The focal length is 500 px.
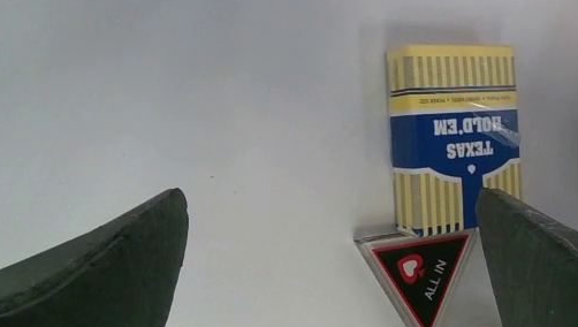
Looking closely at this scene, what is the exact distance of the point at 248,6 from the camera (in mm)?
222

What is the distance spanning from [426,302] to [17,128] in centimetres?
19.9

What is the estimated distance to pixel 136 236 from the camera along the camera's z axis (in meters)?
0.115

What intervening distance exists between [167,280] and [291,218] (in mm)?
102

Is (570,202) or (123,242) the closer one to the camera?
(123,242)

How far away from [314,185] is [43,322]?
6.38 inches

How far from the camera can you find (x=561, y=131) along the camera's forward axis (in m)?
0.279

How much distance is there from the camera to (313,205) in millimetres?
235

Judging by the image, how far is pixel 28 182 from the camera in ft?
0.656

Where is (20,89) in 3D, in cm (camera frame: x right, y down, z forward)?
(-10.2, -2.9, 19.8)

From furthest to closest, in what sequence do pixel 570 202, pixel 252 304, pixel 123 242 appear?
1. pixel 570 202
2. pixel 252 304
3. pixel 123 242

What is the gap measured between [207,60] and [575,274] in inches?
6.74

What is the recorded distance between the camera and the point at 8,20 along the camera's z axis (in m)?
0.195

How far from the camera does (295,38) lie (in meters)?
0.229

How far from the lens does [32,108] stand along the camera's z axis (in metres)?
0.199

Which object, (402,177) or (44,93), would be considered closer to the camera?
(44,93)

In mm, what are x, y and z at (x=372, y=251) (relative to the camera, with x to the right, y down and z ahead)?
(41, 42, 239)

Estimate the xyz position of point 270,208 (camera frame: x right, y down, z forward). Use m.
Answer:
(-0.008, 0.020, 0.228)

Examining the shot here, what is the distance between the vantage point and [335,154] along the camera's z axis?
237 millimetres

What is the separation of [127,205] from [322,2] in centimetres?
12.6

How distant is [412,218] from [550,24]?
15.0 cm

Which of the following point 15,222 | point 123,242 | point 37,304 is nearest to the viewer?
point 37,304

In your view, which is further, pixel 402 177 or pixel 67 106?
pixel 402 177
